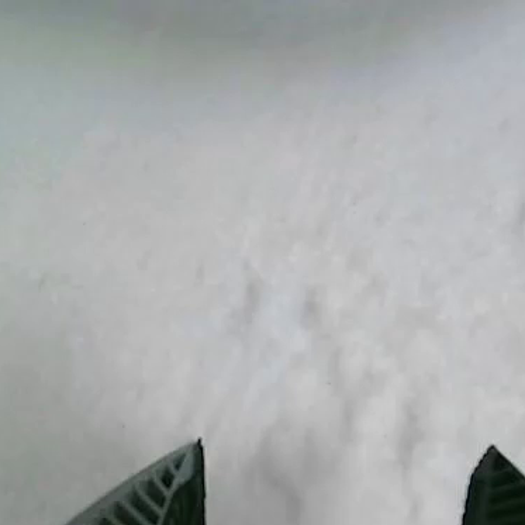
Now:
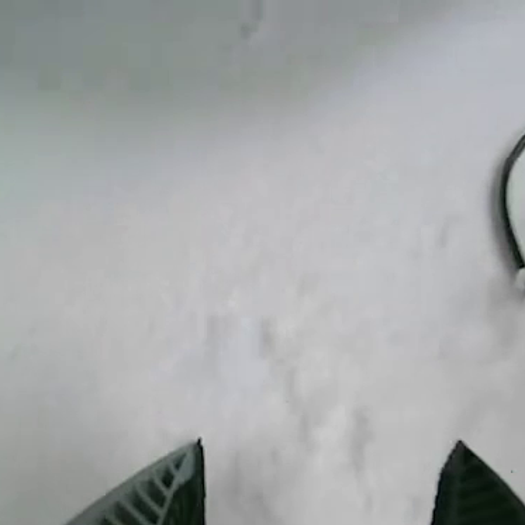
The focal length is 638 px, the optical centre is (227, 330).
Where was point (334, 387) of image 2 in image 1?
[384, 373]
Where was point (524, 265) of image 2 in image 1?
out of view
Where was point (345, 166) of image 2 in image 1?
[415, 134]
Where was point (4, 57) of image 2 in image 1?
out of view
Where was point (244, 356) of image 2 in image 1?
[284, 328]
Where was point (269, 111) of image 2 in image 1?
[334, 67]
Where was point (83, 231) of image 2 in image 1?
[115, 173]
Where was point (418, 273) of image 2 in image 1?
[490, 258]
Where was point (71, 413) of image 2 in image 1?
[82, 369]
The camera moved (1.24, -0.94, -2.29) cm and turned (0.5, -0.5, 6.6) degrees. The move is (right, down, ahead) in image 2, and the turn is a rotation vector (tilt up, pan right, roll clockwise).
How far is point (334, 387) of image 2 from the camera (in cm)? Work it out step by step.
Match in image 1: (384, 373)
Lens distortion: small
Corrected for the turn = (384, 373) rotated by (-0.5, 0.5, -6.6) degrees = (394, 360)
Disparity in x = 394 - 334 = 60 px
Pixels from centre = 394 - 227 = 167 px
Depth = (focal length * move right - pixels from centre * move ahead) / disparity = (638 * 1.24 - 167 * (-2.29)) / 60 = (791.12 - (-382.43)) / 60 = 1173.55 / 60 = 19.6 cm
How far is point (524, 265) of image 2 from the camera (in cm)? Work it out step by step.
Match in image 1: out of view, so can't triangulate
Estimated depth: about 19.6 cm
